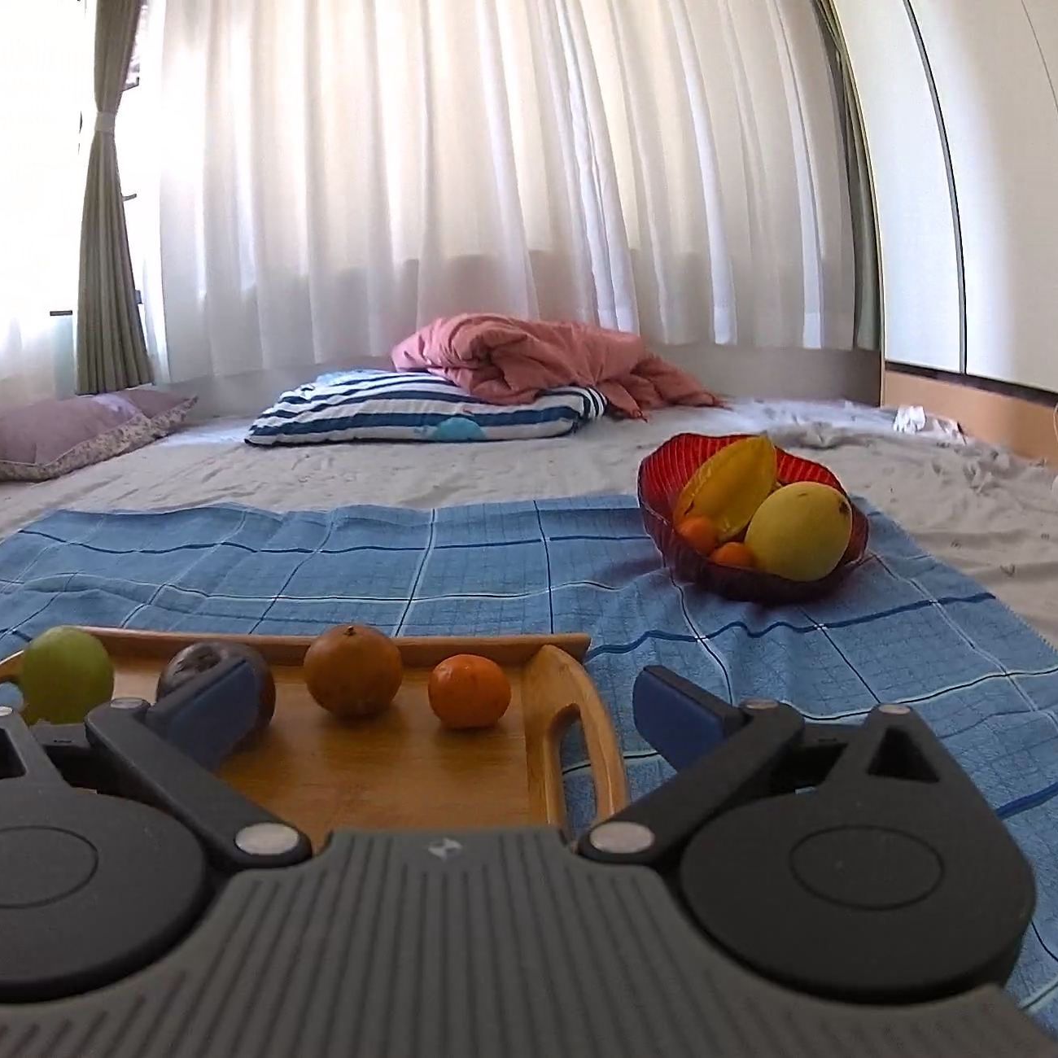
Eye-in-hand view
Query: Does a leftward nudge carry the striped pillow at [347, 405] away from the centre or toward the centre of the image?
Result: away from the centre
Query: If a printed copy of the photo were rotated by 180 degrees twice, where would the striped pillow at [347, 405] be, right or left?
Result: left
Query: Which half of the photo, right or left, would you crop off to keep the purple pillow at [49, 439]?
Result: right
